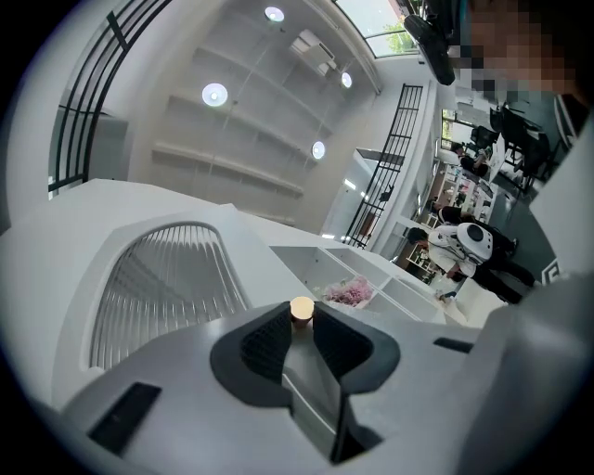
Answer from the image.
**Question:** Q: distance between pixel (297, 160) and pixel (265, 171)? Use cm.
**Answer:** 128

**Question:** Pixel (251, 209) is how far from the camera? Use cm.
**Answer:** 479

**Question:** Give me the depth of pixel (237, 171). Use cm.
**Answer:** 388

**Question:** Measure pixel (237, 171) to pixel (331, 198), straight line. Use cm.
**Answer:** 362

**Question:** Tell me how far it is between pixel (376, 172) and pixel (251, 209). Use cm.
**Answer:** 453

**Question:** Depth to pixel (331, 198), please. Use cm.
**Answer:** 548

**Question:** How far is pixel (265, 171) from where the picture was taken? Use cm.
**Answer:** 440

